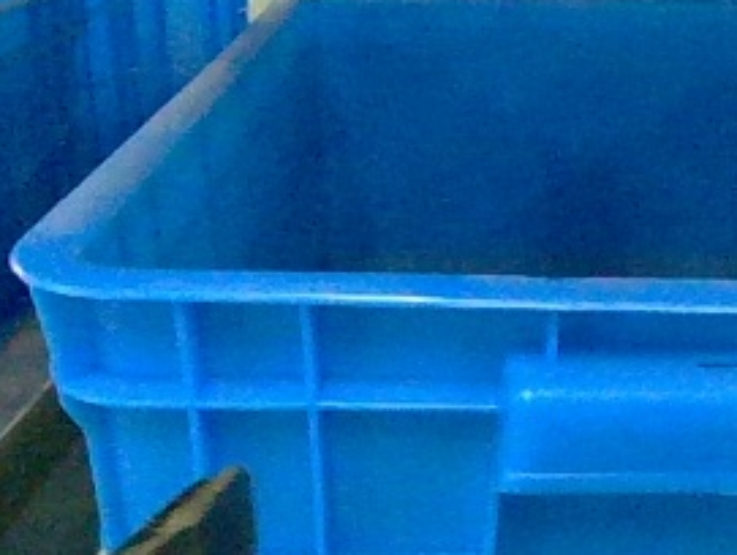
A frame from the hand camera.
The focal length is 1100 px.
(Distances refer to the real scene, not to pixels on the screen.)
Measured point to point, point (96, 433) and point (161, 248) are 82mm apart.
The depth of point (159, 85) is 893mm.
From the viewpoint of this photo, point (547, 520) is 265mm away.
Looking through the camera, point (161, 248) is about 336mm away.
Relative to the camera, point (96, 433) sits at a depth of 268mm.
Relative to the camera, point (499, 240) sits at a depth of 682mm.
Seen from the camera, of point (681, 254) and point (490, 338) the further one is point (681, 254).
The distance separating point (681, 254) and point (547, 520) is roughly 436mm.
